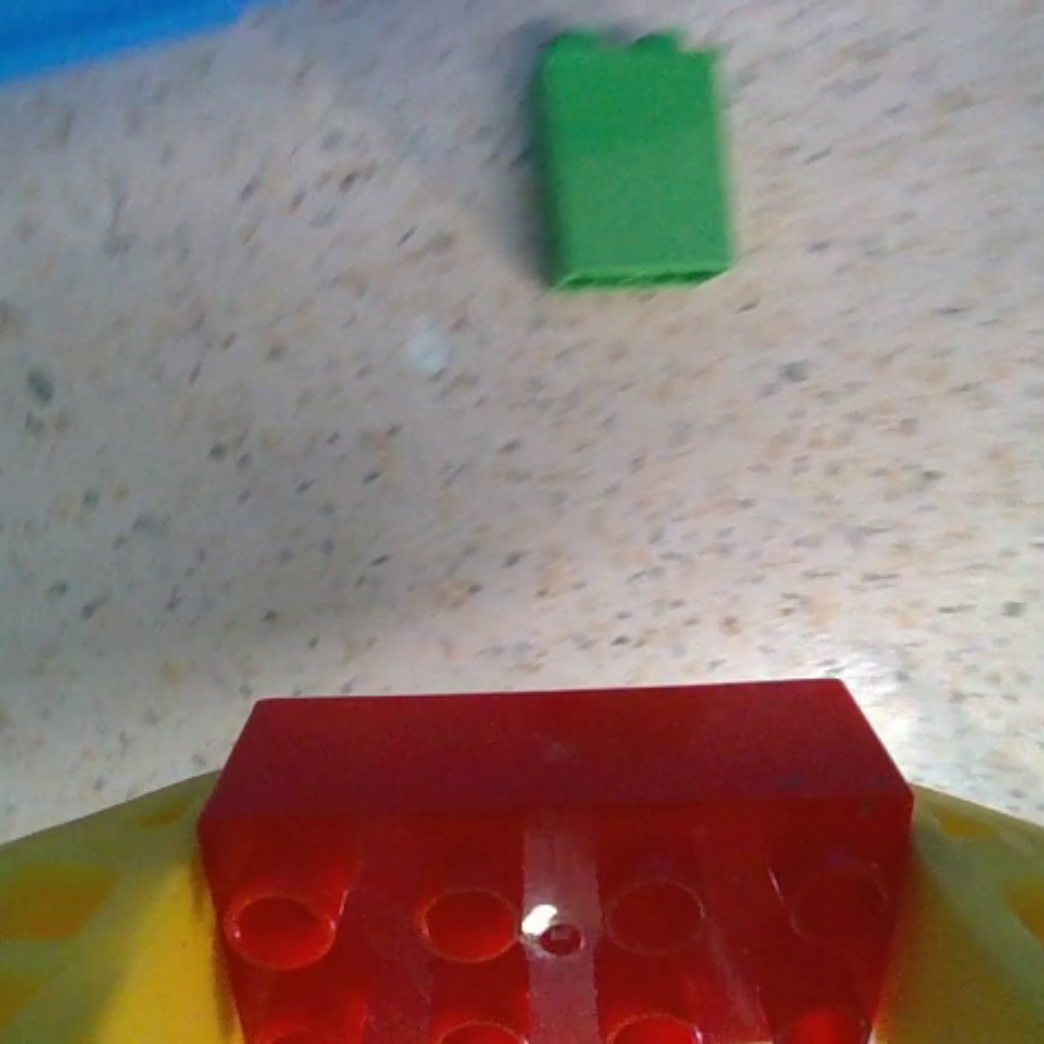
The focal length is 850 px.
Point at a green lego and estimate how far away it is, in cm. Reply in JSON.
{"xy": [627, 120], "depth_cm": 14.4}
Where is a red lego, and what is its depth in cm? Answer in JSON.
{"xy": [631, 864], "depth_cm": 7.4}
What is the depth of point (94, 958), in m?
0.060
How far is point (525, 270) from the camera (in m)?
0.156
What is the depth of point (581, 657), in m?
0.162
